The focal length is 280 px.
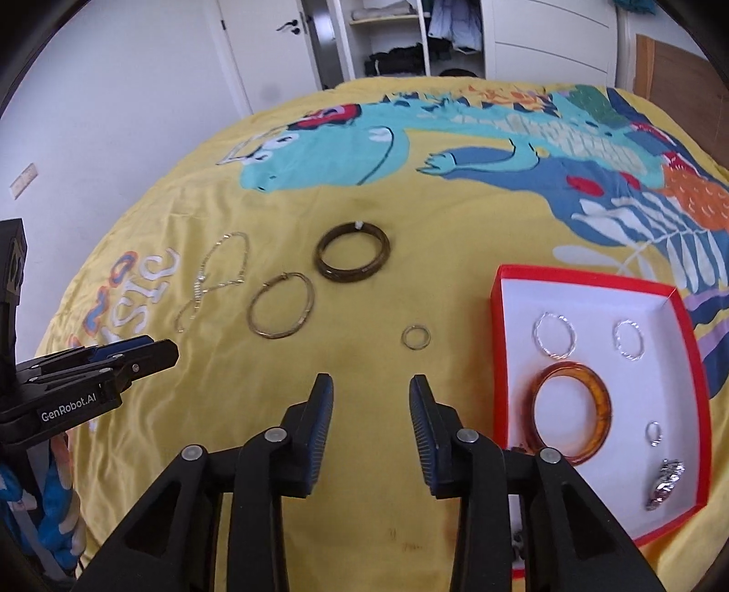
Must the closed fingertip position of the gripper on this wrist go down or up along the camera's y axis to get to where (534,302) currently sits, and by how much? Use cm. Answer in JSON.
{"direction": "up", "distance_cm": 4.3}

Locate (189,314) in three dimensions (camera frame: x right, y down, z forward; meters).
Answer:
(-0.197, 0.005, 0.261)

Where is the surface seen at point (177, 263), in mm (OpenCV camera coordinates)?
(-268, -65, 319)

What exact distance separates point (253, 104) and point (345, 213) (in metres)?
2.239

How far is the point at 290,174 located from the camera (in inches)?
15.68

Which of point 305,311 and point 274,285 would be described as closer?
point 305,311

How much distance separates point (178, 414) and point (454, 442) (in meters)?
0.231

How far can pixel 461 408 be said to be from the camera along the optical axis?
170 millimetres

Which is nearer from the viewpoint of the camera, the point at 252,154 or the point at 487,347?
the point at 487,347

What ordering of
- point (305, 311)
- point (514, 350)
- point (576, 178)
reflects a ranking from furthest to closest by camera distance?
point (576, 178) > point (305, 311) > point (514, 350)

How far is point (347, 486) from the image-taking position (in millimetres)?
151

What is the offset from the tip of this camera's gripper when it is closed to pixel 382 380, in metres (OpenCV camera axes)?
(0.007, 0.012, 0.064)

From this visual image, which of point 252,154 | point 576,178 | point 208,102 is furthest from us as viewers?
point 208,102

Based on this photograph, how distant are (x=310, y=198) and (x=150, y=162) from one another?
5.530ft

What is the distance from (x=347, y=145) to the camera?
0.436 meters

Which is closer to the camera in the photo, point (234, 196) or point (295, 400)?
point (295, 400)

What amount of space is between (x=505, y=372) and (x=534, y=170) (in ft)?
1.061

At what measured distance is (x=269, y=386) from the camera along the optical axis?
20.2cm

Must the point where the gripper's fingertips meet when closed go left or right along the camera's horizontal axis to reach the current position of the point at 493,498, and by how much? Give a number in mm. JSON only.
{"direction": "right", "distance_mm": 28}

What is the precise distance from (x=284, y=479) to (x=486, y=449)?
0.057m

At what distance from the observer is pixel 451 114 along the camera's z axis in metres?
0.481

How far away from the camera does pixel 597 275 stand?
0.554ft

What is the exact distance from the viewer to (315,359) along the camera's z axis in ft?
0.694

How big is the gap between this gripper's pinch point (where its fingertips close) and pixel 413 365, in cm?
7.2

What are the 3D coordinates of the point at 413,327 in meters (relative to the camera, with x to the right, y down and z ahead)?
(0.033, 0.013, 0.214)

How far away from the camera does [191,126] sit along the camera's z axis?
1346 mm

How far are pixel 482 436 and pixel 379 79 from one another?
1126mm
